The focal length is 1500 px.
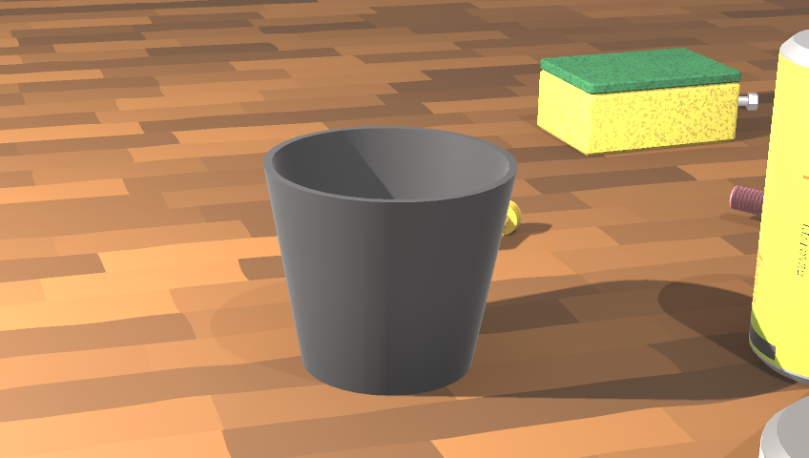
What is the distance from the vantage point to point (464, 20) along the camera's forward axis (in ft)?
3.73

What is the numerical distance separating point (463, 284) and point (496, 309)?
0.09 metres

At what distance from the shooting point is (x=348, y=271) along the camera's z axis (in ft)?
1.68

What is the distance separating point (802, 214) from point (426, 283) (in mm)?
136

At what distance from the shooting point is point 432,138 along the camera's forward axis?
0.58 m

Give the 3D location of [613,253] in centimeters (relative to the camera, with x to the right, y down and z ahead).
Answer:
(9.4, 1.1, 67.4)

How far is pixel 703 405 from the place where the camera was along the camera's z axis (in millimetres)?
533

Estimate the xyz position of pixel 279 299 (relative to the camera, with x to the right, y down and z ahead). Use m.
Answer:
(-0.051, 0.029, 0.616)

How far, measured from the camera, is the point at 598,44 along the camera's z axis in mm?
1069

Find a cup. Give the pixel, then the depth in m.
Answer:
[388,259], 0.506 m

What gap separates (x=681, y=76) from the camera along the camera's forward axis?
2.684 feet

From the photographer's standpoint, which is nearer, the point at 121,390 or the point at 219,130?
the point at 121,390

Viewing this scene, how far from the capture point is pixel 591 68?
2.728 ft

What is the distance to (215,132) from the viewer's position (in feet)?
2.76

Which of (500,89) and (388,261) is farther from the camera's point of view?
(500,89)

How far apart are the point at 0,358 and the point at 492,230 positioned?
19.0 cm

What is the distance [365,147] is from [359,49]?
0.47 meters

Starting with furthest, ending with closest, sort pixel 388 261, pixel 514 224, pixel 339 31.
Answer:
pixel 339 31, pixel 514 224, pixel 388 261
